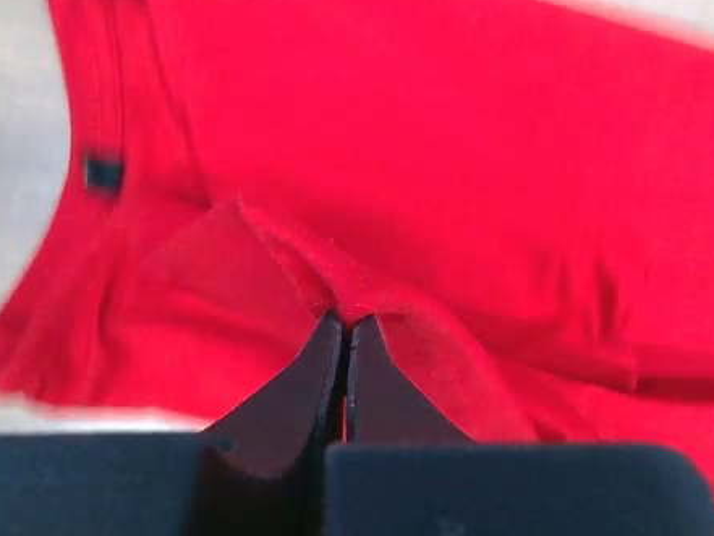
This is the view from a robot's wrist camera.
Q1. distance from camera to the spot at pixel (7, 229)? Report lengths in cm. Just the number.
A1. 26.3

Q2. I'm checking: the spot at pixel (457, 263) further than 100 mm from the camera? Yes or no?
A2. Yes

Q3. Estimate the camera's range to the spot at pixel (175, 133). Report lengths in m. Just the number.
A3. 0.259

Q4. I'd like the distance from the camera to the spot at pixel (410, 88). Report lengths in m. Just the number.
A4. 0.257

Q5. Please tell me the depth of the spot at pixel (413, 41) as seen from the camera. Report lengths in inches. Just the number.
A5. 10.1

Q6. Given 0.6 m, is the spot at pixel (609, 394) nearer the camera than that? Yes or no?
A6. Yes

